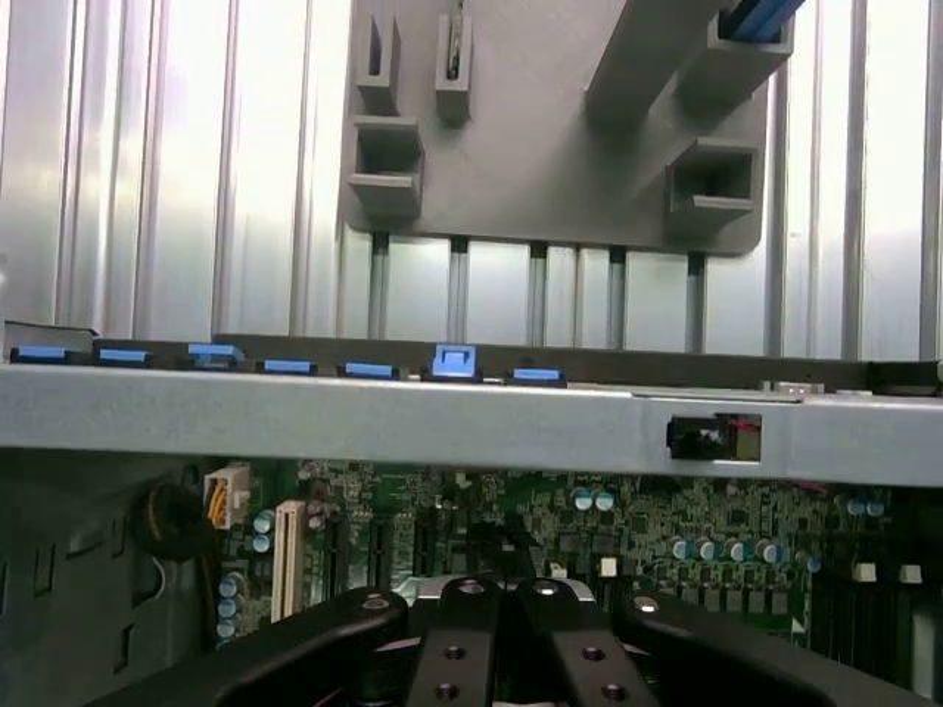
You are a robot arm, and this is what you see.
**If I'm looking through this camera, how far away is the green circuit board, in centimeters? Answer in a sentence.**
From where the picture was taken, the green circuit board is about 26.6 centimeters away.

